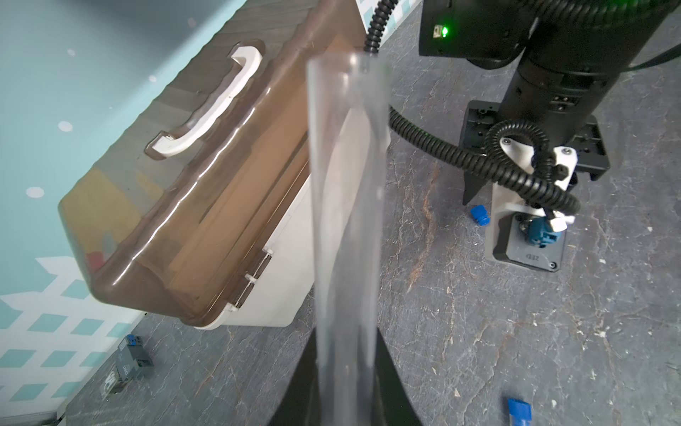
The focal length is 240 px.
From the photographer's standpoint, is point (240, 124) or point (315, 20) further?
point (315, 20)

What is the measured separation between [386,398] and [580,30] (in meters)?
0.183

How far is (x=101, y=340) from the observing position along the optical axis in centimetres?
43.6

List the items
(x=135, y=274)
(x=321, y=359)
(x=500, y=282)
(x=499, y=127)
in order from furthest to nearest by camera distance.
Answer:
(x=500, y=282)
(x=499, y=127)
(x=135, y=274)
(x=321, y=359)

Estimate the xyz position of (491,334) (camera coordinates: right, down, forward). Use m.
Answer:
(0.147, 0.120, 0.238)

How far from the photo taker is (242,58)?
0.222 metres

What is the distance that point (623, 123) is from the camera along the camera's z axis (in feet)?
0.927

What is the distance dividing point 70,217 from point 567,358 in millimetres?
443

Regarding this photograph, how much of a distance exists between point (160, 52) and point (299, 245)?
325 mm

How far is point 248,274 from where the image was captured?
209 millimetres

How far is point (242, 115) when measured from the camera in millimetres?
184

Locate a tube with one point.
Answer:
(345, 184)

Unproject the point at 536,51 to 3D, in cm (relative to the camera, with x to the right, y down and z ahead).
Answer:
(11.9, -9.0, 14.7)

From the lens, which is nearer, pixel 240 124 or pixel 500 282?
pixel 240 124

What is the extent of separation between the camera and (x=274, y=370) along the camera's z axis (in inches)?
11.76

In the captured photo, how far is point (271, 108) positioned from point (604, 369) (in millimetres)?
348

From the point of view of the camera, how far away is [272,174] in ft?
0.764

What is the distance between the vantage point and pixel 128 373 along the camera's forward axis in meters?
0.355
